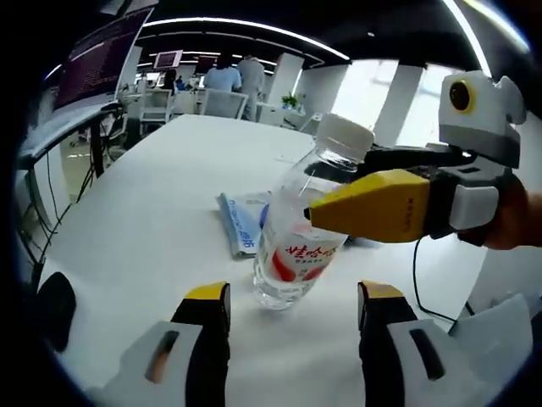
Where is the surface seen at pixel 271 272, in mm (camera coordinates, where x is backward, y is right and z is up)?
(-128, -13, -47)

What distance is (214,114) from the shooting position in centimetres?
157.5

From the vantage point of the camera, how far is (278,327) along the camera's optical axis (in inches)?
5.91

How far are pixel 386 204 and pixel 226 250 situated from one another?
0.20 meters

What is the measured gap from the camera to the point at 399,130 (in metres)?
2.35

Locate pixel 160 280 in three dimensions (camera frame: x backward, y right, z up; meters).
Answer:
(-0.144, -0.136, -0.074)

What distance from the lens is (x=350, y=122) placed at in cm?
7.6

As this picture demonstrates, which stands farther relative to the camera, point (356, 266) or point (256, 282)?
point (356, 266)

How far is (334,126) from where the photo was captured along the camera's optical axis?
0.08 metres

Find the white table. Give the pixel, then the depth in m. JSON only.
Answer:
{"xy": [144, 220], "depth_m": 0.194}

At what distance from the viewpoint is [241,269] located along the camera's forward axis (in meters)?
0.20

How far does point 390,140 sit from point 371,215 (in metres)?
3.22

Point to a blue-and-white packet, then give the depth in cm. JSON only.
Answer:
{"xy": [241, 220], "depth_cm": 25.0}

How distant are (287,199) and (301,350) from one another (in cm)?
14.5

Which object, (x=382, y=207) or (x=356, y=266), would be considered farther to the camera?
(x=356, y=266)

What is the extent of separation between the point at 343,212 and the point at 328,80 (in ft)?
18.36

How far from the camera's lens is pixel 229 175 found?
364 millimetres

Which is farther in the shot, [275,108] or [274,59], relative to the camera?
[274,59]

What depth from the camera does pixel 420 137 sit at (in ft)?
6.79

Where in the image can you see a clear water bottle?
[292,246]

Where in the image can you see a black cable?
(415, 272)
